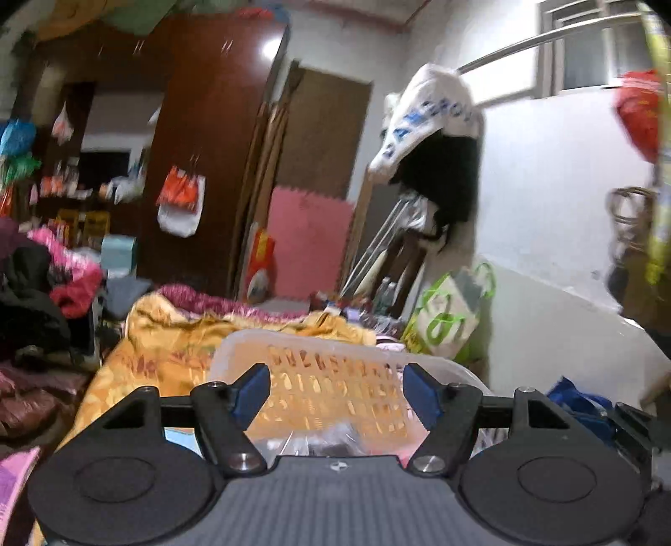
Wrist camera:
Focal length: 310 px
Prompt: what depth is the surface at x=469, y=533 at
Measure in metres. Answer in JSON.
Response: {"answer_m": 0.037}

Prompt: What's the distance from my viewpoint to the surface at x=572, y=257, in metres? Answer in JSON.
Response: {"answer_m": 0.696}

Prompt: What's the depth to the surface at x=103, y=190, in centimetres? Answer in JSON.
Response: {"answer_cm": 183.9}

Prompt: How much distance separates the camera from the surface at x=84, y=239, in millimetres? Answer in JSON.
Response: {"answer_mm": 1840}

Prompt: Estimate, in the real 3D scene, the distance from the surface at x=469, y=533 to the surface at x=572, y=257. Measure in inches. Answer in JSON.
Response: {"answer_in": 36.9}

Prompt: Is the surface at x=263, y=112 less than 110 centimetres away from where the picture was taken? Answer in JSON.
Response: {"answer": false}

